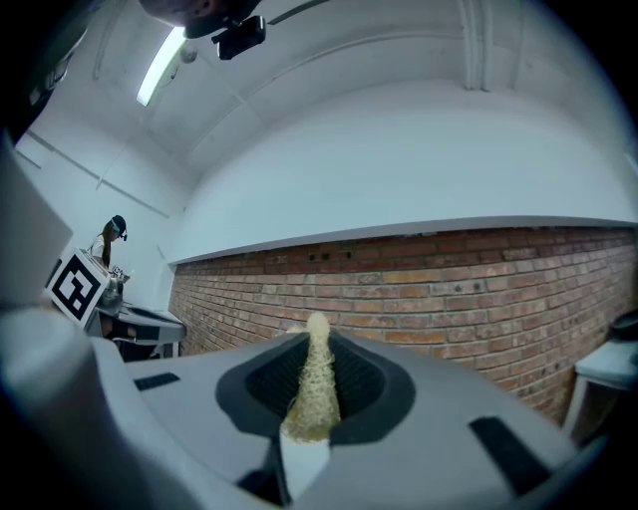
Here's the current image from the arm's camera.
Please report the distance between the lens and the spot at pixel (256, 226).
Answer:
I'd estimate 0.829 metres.
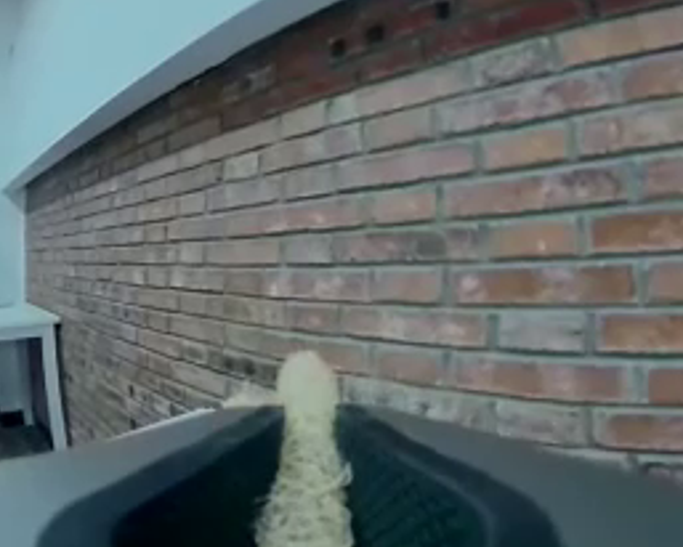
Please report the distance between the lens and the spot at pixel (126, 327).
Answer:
I'd estimate 1.113 metres.
